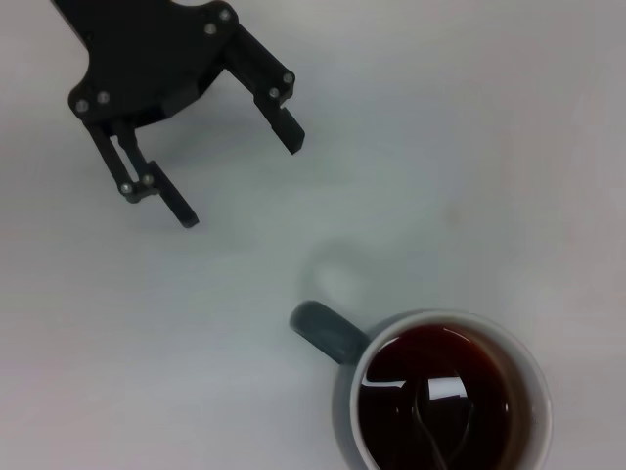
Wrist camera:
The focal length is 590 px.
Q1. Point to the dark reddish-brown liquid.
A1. <445, 398>

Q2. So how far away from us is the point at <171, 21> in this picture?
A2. The camera is 28.3 cm from the point at <171, 21>.

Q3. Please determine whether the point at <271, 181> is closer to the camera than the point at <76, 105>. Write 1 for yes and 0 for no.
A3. 0

